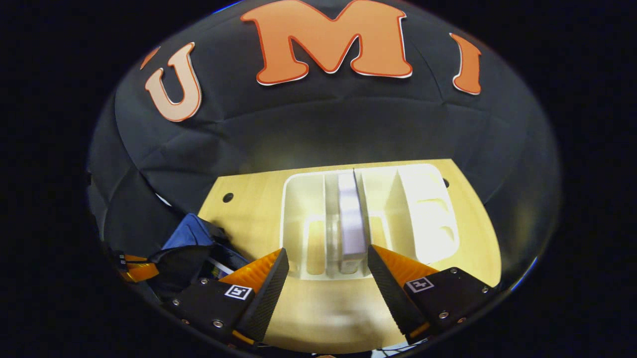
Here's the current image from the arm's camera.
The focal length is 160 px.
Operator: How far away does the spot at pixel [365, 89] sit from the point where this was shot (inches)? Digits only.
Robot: 12.0
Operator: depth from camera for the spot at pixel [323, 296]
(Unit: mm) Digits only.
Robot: 296
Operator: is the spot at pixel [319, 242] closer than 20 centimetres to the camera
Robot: no
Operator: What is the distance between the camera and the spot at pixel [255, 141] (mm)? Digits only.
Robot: 476
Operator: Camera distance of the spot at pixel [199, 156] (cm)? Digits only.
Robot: 48.1
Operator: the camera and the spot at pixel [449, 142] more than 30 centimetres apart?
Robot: yes
